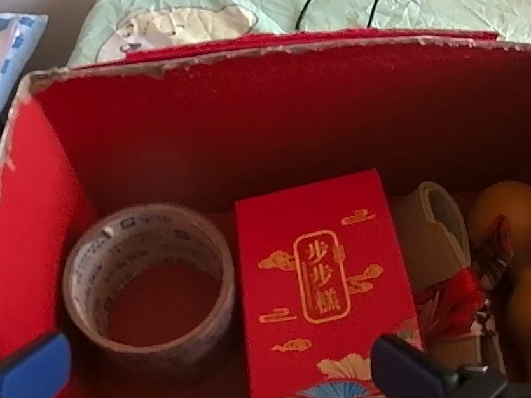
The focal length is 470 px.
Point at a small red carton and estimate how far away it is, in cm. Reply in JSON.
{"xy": [324, 277], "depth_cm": 22.4}
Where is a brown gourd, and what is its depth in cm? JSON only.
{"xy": [514, 199], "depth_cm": 23.1}
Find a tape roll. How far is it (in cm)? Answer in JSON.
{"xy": [140, 237], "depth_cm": 25.9}
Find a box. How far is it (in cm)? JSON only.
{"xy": [207, 128], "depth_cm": 24.2}
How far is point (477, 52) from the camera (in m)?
0.202
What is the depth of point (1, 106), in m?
0.443
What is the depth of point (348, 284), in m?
0.218
